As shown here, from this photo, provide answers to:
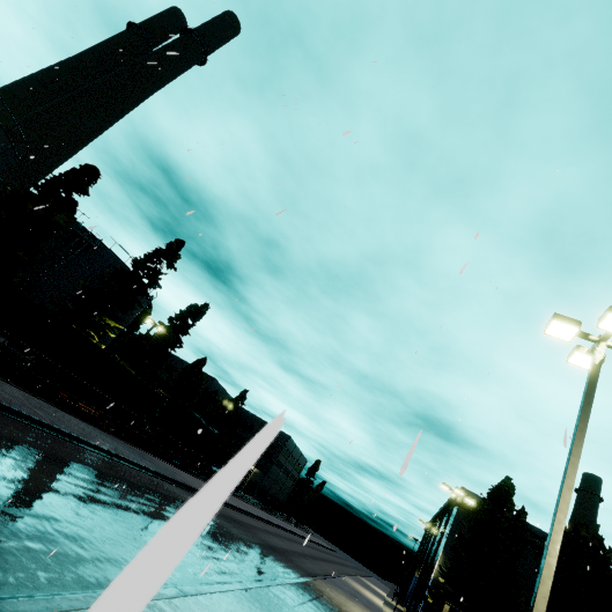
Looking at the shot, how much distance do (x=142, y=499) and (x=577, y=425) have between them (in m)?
17.2

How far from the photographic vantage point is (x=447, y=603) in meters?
22.3

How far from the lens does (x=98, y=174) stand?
4120cm

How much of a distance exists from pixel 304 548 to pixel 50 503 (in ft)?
154

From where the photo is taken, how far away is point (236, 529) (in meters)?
26.2

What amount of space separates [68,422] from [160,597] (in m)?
17.1

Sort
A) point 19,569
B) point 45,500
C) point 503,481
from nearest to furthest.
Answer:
point 19,569 → point 45,500 → point 503,481

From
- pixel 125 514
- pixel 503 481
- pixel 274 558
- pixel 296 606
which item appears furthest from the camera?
pixel 503 481

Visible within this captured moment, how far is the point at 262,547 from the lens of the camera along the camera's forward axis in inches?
1008

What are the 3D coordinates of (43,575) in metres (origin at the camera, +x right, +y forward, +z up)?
(-4.52, 6.71, -4.71)

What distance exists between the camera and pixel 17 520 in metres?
8.06

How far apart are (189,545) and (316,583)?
29.5m

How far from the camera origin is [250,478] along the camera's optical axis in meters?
77.5

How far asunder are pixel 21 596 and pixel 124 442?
26.4m

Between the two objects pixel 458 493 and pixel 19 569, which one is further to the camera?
pixel 458 493

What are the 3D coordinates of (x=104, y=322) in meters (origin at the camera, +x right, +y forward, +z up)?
(-20.64, 40.16, -1.79)

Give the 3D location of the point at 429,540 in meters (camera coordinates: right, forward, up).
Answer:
(23.60, 67.17, -44.31)

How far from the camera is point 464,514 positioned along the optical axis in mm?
43844

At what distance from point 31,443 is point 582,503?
62.4 meters

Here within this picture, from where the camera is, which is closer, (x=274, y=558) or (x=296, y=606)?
(x=296, y=606)

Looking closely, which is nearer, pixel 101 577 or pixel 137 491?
pixel 101 577

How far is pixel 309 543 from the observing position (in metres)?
65.7

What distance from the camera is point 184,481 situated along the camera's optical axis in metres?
30.3
